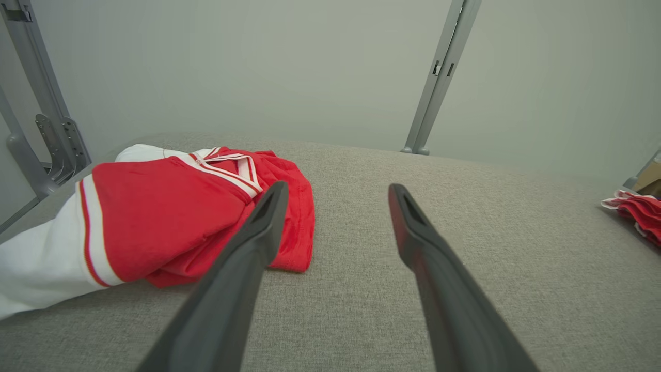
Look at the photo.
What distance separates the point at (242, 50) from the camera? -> 56.0cm
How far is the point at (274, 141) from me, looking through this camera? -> 41.5cm
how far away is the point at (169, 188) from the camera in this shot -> 18.7cm
